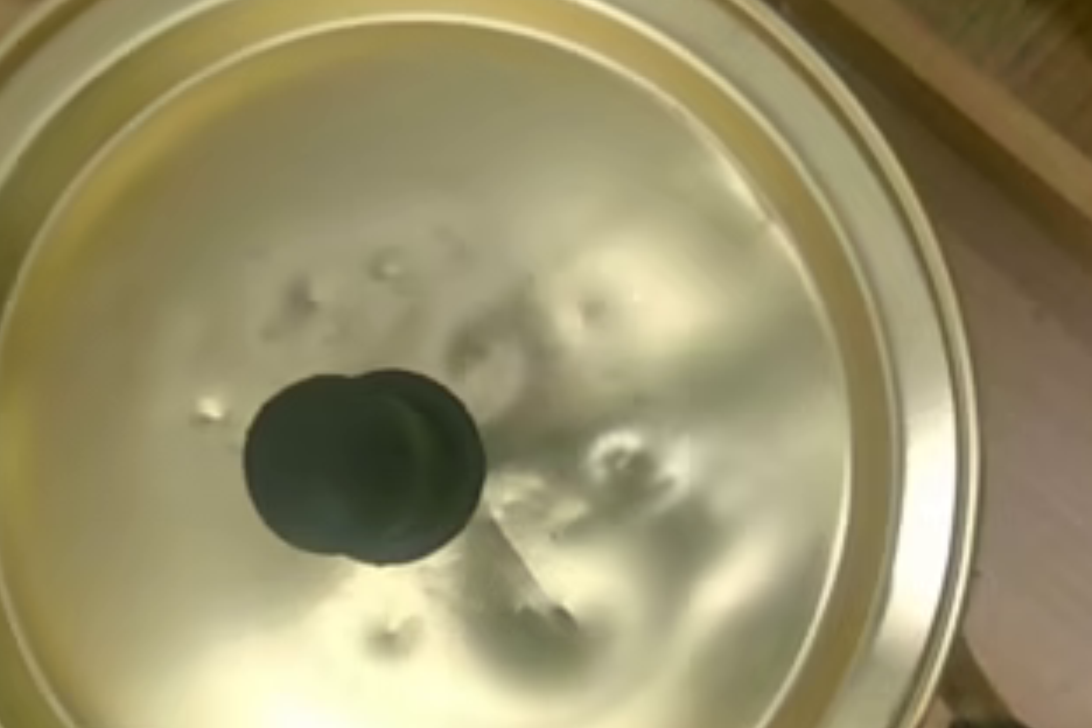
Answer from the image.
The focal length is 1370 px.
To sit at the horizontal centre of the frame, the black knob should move right.
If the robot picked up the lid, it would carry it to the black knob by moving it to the left in the frame.
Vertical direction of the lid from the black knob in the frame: up
